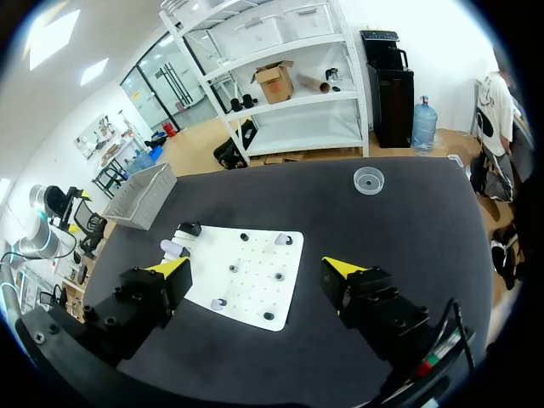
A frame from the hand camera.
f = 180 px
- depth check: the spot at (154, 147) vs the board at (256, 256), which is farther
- The spot at (154, 147).
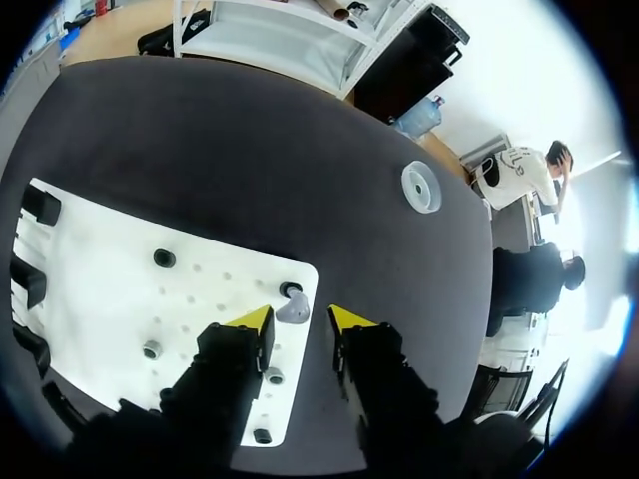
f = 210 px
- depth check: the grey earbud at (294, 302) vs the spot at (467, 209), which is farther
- The spot at (467, 209).
